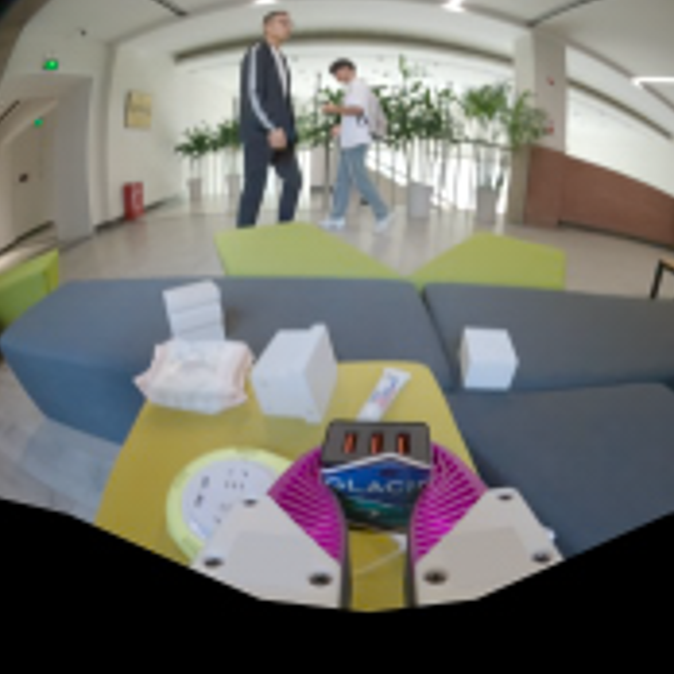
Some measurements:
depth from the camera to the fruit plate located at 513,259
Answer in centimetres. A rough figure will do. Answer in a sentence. I can't tell, because I don't see any fruit plate.
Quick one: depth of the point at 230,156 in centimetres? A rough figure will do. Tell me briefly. 517 cm from the camera.
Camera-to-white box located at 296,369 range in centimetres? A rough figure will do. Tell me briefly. It's 37 cm away.
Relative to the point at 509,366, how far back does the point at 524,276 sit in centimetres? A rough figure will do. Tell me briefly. Roughly 52 cm farther from the camera.
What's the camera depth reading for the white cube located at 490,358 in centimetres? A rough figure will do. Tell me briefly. The white cube located at 490,358 sits about 50 cm away.
